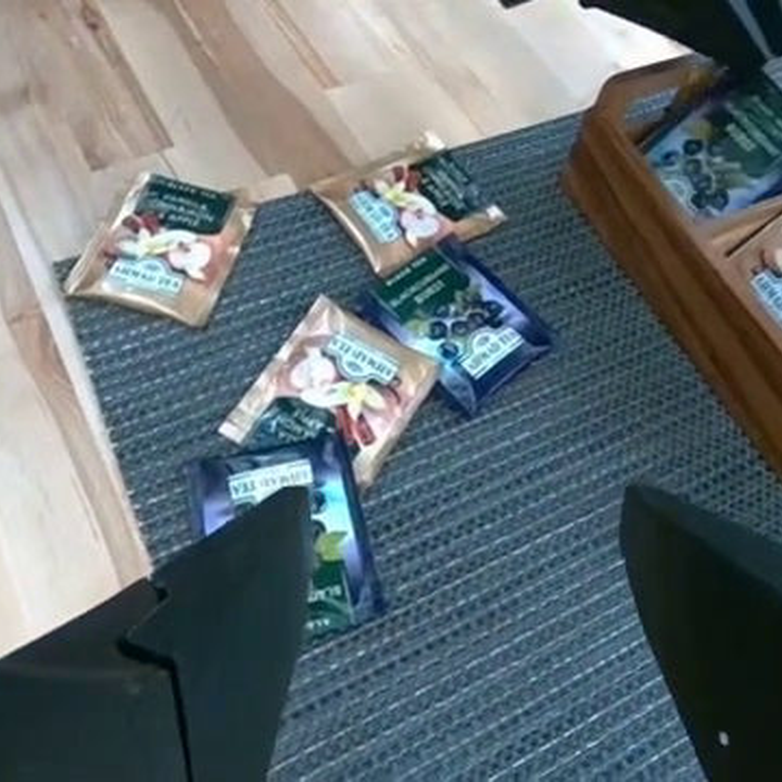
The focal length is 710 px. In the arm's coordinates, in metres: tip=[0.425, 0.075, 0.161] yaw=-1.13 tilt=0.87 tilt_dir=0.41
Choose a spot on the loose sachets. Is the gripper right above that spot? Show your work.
Loose sachets: at (359, 372)
Where the gripper would land: (423, 671)
Gap right in the picture ≈ -0.026 m
Gap up in the picture ≈ 0.117 m
Picture right, in the arm's axes = (cos(yaw), sin(yaw)) = (cos(-1.13), sin(-1.13)) = (0.427, -0.904)
Picture up, in the arm's axes = (-sin(yaw), cos(yaw)) = (0.904, 0.427)
Move = gap right * picture right + gap up * picture up = -0.026 * (0.427, -0.904) + 0.117 * (0.904, 0.427) = (0.095, 0.073) m
New position = tip + move = (0.425, 0.075) + (0.095, 0.073) = (0.520, 0.148) m
Distance to move = sqrt(0.095^2 + 0.073^2) = 0.120 m
Lined up (within 0.02 m)? 0.120 >= 0.02, so no
